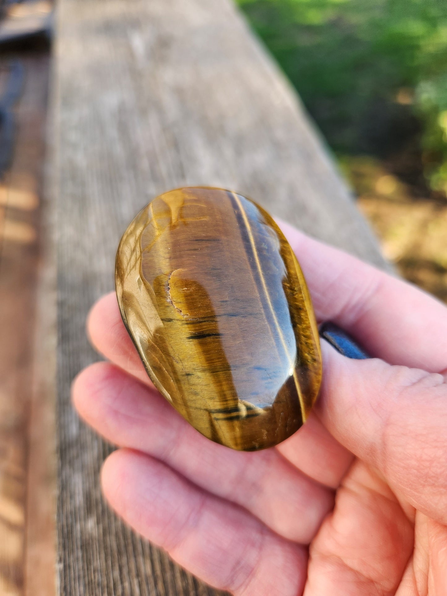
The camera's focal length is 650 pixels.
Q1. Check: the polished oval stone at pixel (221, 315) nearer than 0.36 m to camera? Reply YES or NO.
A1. YES

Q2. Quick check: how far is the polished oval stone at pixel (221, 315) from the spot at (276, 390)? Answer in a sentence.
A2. The vector from the polished oval stone at pixel (221, 315) to the spot at (276, 390) has a length of 0.021 m.

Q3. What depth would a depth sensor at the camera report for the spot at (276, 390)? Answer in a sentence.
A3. The spot at (276, 390) appears at a camera distance of 0.149 m.

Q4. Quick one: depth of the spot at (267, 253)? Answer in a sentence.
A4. From where the picture was taken, the spot at (267, 253) is about 0.159 m away.

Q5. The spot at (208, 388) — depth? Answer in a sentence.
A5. The range from the camera to the spot at (208, 388) is 0.150 m.

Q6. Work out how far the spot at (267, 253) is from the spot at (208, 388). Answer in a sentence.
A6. The estimated distance from the spot at (208, 388) to the spot at (267, 253) is 0.036 m.

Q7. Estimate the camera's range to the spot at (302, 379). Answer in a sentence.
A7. From the lens, the spot at (302, 379) is about 0.153 m away.

